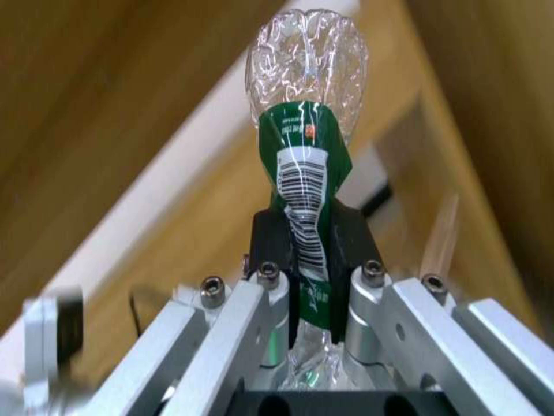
> Estimate the true distance between the point at <168, 290> and the point at <217, 223>.
distance from the point at <168, 290> to the point at <217, 223> is roughly 9.4 centimetres
> How far do you reckon the point at <157, 280> is from the point at <372, 30>?
The distance of the point at <157, 280> from the point at <372, 30> is about 32.0 centimetres.
> Estimate how far from the lens the point at <182, 277> is.
In this image, the depth of the point at <182, 277> is roughly 34.0 centimetres.
